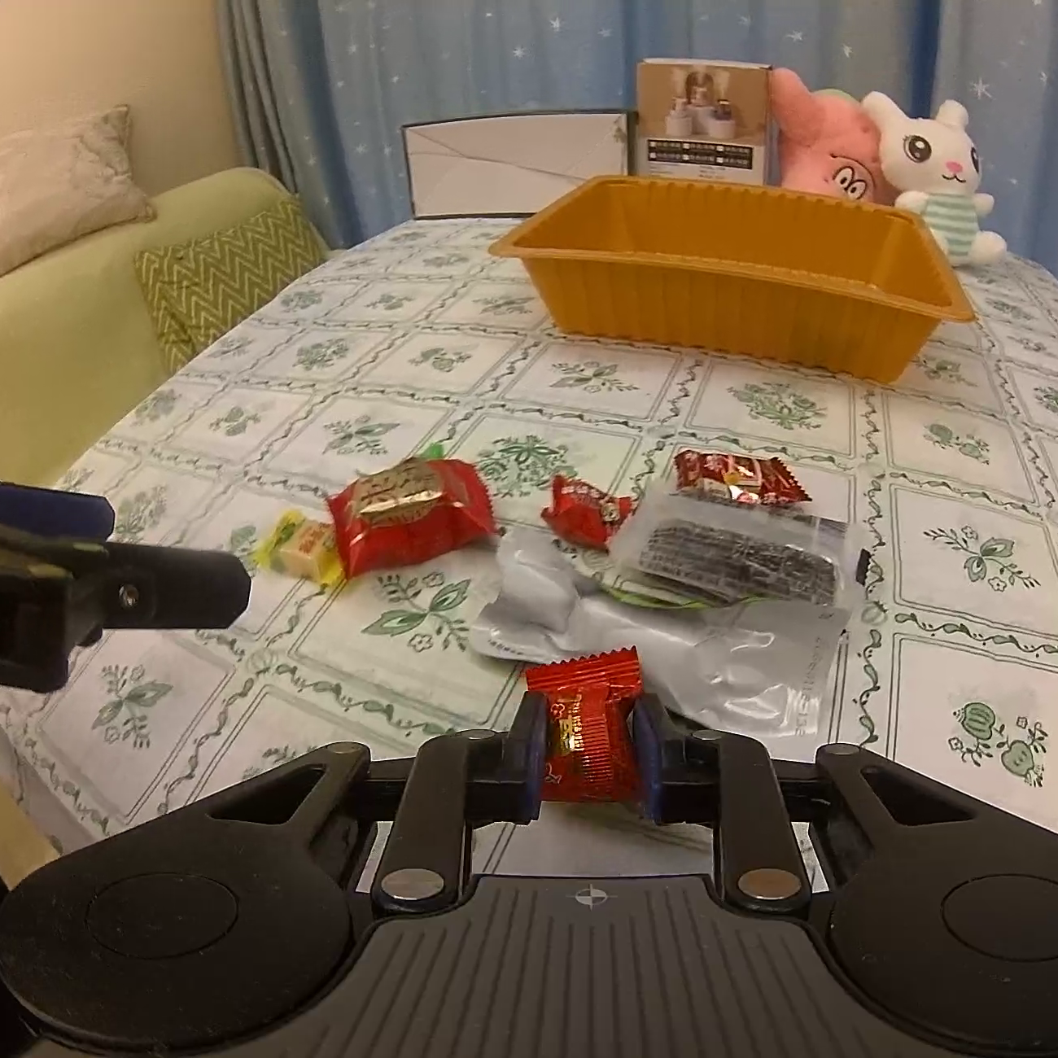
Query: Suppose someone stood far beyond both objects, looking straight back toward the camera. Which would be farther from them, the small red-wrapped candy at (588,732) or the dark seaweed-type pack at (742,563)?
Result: the small red-wrapped candy
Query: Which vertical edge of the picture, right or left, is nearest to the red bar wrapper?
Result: right
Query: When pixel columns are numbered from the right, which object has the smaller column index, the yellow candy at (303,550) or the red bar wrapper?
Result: the red bar wrapper
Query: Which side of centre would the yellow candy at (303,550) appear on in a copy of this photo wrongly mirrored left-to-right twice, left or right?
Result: left
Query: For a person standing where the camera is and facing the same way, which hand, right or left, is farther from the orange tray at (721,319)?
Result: left
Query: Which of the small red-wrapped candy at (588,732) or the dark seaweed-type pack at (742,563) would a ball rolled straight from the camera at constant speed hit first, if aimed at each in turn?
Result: the small red-wrapped candy
